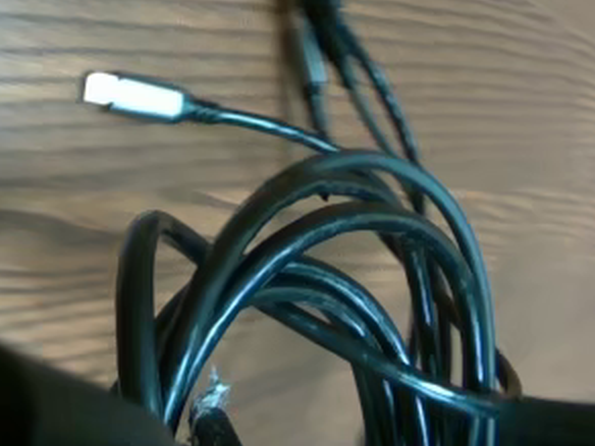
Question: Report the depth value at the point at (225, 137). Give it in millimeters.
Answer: 223 mm

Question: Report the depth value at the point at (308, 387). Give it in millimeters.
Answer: 297 mm

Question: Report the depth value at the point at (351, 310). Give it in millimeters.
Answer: 143 mm

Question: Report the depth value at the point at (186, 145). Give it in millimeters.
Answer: 208 mm

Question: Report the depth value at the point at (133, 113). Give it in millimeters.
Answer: 185 mm

